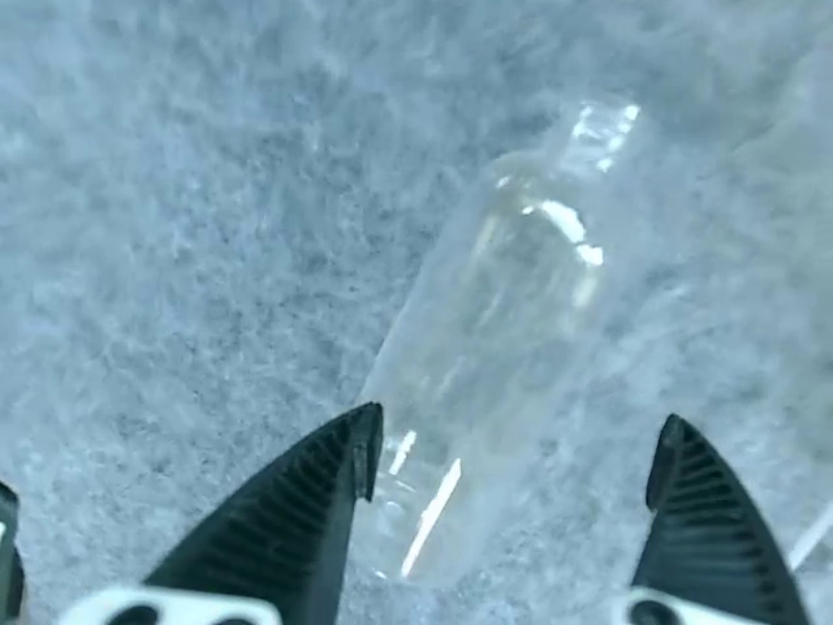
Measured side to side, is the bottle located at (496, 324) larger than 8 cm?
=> No.
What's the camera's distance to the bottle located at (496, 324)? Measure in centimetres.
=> Roughly 15.0 cm.
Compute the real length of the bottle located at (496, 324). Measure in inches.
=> Roughly 5.5 in.
